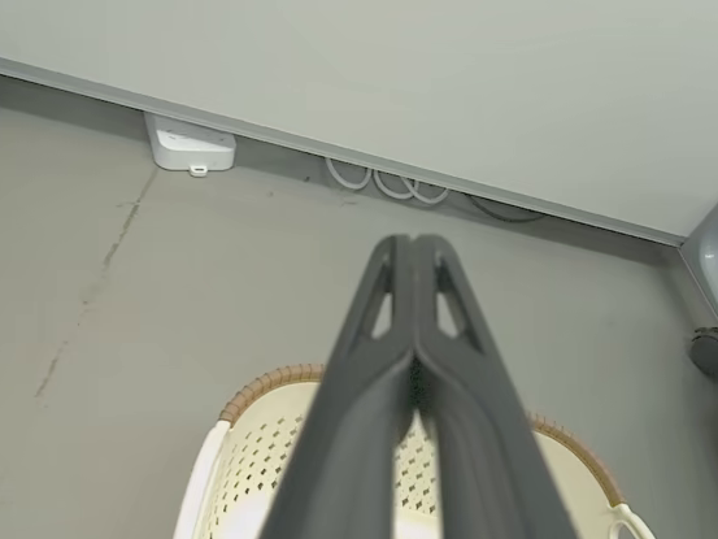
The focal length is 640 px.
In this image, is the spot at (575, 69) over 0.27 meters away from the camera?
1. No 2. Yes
2. Yes

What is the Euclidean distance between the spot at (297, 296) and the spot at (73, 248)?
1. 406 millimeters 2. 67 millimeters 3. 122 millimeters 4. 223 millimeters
4. 223 millimeters

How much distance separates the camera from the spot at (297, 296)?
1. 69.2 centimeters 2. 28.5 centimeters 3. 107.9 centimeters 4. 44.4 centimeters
1. 69.2 centimeters

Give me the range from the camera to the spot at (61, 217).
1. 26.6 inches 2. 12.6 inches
1. 26.6 inches

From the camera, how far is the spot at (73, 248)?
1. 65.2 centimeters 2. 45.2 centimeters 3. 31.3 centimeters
1. 65.2 centimeters

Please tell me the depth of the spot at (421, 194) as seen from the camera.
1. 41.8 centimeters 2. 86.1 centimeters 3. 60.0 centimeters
2. 86.1 centimeters

